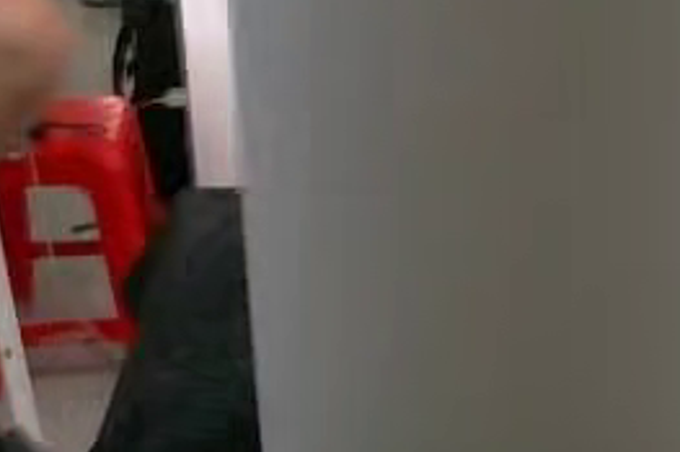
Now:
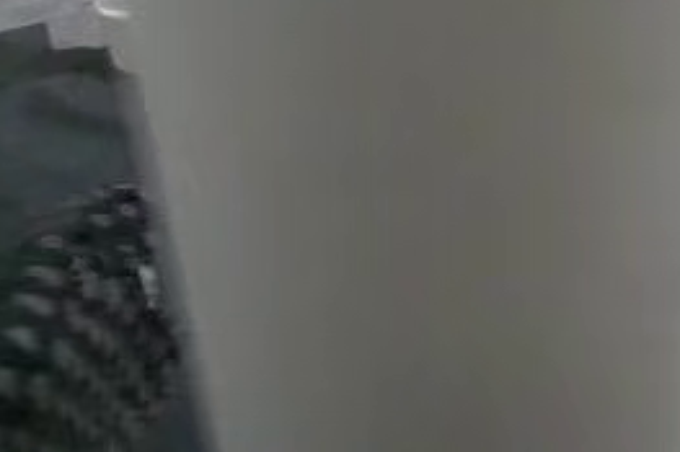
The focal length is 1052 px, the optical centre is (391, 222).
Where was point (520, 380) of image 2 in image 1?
out of view
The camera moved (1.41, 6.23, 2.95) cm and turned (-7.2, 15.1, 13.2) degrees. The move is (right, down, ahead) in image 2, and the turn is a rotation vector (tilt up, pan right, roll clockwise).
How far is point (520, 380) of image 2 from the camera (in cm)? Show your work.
Match in image 1: out of view, so can't triangulate
Depth by eye ≈ 6.6 cm
